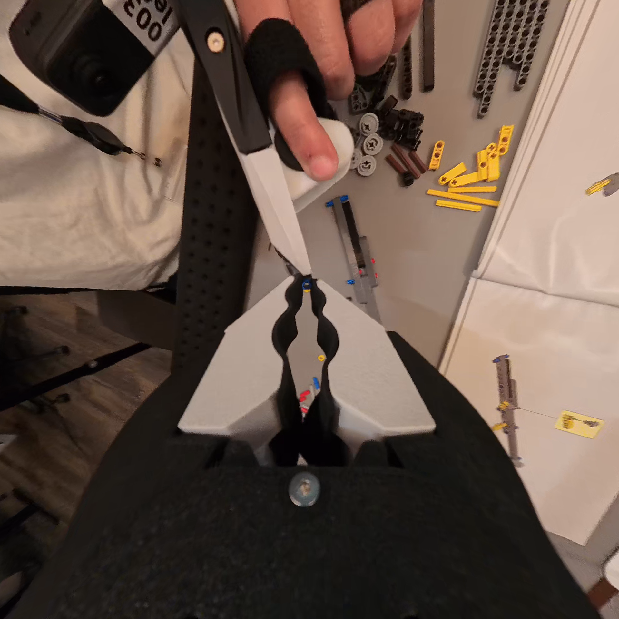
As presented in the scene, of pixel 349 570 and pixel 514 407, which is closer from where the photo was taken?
pixel 349 570

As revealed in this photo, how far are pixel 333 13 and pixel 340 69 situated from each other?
0.019 m

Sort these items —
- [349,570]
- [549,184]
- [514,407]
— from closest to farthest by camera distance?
[349,570]
[549,184]
[514,407]

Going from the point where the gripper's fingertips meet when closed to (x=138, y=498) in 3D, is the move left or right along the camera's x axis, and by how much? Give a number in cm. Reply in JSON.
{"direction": "left", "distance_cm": 3.3}

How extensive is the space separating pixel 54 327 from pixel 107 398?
55.6 cm

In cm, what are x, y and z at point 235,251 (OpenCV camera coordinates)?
(-8.9, -7.0, 31.3)

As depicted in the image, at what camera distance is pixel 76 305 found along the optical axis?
1.521 meters

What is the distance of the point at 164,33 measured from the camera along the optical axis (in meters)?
0.148

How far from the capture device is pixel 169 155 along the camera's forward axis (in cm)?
31.4

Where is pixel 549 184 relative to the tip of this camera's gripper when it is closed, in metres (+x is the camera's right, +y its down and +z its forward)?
(0.206, -0.091, 0.070)

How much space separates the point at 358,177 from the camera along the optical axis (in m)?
0.271

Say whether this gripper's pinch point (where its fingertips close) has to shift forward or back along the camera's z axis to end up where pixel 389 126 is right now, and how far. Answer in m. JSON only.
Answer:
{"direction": "forward", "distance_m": 0.093}

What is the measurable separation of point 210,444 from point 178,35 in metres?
0.439

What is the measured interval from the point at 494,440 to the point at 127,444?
0.086 meters

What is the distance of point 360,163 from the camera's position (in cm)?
26.2

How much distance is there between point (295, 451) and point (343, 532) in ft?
1.164

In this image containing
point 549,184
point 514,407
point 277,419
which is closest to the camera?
point 277,419

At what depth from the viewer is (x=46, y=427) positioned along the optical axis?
1997 millimetres

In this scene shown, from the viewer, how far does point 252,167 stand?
119 millimetres

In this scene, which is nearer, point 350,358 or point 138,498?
point 138,498

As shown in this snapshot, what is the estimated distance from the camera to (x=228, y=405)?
6.9 centimetres

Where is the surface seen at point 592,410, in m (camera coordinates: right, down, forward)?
(0.277, 0.099, 0.254)

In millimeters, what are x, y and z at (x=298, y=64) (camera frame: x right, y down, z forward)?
(-5, -101, 107)

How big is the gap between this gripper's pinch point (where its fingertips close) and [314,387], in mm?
231

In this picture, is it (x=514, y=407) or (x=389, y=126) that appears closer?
(x=389, y=126)

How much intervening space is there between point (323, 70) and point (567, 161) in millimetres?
228

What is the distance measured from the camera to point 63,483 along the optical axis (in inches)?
84.67
